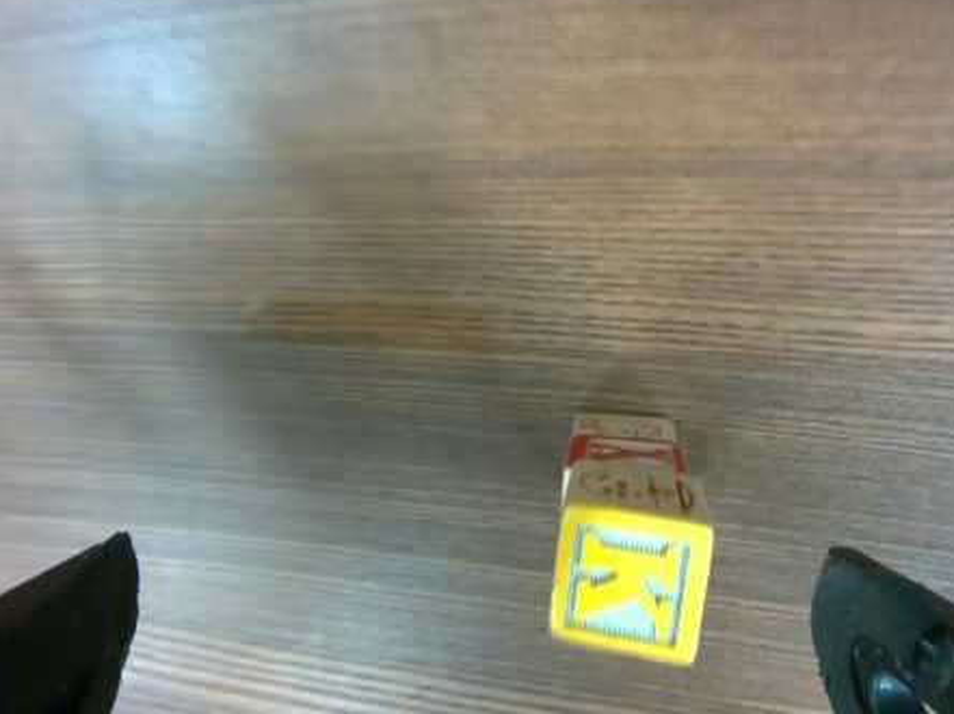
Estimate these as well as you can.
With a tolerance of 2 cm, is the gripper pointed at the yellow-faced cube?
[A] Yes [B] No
[B]
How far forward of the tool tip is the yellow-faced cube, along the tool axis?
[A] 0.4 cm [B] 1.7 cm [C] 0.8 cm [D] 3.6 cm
[D]
